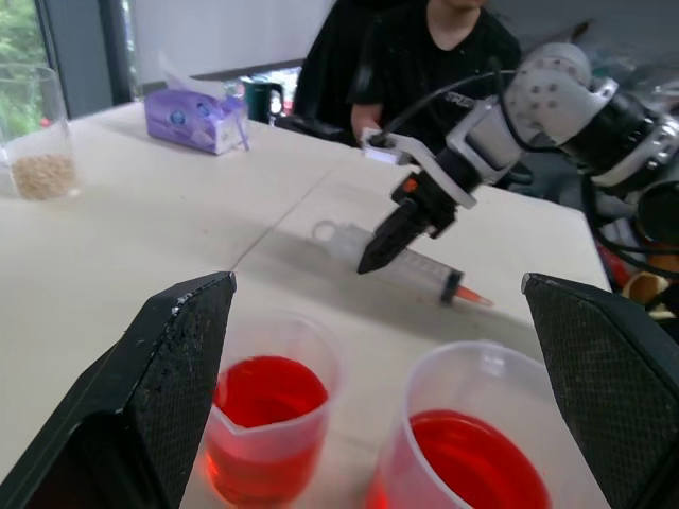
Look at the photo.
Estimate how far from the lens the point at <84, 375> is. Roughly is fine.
The depth is 0.06 meters.
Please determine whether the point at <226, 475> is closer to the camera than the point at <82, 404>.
Nope
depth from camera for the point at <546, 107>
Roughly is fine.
Looks like 0.32 meters.
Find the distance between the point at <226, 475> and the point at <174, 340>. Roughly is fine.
~0.18 meters
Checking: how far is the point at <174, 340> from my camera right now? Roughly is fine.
About 0.07 meters from the camera.
